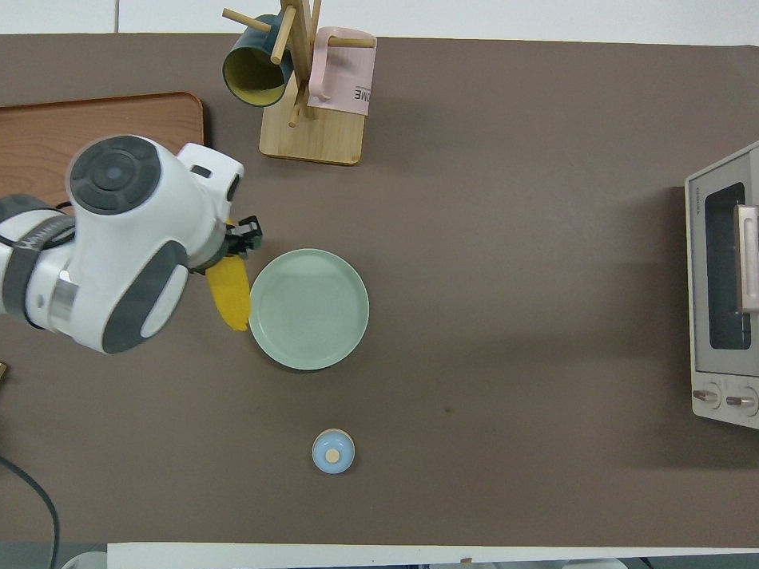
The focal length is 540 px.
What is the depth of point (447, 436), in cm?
83.7
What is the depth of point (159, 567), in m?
0.813
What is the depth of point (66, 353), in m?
0.839
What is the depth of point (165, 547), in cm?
81.7
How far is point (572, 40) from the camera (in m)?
0.887
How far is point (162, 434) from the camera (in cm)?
83.4
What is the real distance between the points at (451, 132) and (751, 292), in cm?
46.5
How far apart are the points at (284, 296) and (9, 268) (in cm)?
45.4
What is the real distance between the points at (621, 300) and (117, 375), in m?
0.790
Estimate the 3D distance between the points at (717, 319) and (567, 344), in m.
0.224
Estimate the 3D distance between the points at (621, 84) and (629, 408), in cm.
51.8
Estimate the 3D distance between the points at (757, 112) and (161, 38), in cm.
97.3
